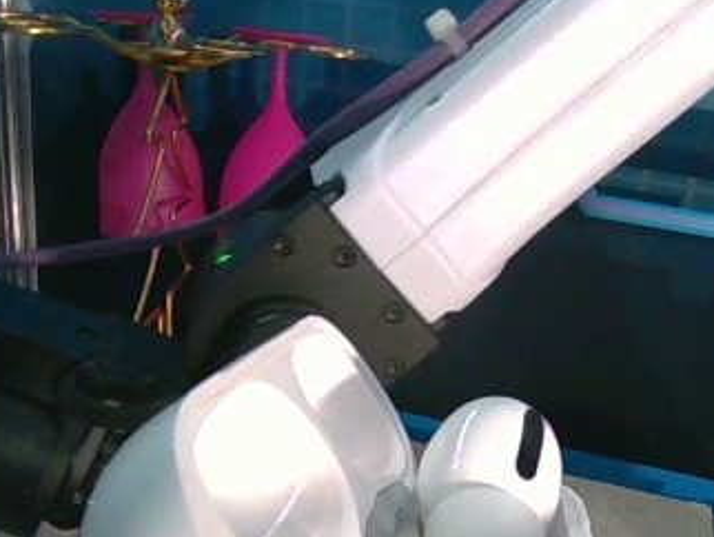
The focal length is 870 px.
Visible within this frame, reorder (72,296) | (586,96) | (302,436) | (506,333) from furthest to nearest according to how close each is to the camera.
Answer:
1. (72,296)
2. (506,333)
3. (586,96)
4. (302,436)

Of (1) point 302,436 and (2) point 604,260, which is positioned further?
(2) point 604,260

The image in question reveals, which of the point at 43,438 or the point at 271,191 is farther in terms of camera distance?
the point at 271,191

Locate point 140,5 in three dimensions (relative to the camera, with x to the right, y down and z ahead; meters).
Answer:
(-0.183, -0.224, 0.791)

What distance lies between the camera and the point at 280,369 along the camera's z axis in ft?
0.247

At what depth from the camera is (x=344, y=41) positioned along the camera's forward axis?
2.402 feet

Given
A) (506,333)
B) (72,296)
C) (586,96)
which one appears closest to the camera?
(586,96)

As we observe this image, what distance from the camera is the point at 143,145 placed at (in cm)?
69.6

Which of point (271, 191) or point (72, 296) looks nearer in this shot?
point (271, 191)

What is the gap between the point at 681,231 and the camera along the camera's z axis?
0.662 metres

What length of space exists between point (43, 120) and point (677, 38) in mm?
720

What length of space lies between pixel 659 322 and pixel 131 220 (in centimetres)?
42.7

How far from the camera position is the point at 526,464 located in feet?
0.265

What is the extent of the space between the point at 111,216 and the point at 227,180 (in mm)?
94

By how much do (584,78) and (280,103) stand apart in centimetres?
46.1

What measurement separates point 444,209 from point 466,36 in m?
0.055

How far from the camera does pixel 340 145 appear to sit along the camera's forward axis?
0.277m

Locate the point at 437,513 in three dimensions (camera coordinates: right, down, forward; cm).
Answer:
(0.7, 2.2, 7.5)

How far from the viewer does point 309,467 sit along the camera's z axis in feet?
0.225

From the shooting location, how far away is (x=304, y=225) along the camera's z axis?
244 millimetres

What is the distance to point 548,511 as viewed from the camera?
0.257 ft

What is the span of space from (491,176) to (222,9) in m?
0.569

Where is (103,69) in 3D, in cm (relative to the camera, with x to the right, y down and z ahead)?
(-22.3, -17.5, 81.8)
